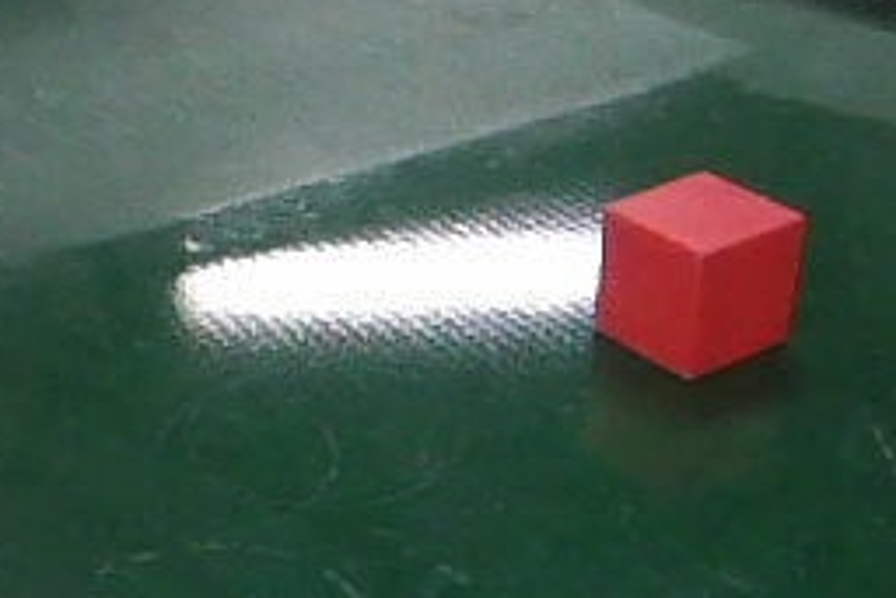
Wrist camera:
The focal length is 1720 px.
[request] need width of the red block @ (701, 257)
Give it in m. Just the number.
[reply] 0.047
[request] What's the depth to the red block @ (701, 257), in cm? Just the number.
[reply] 40.5
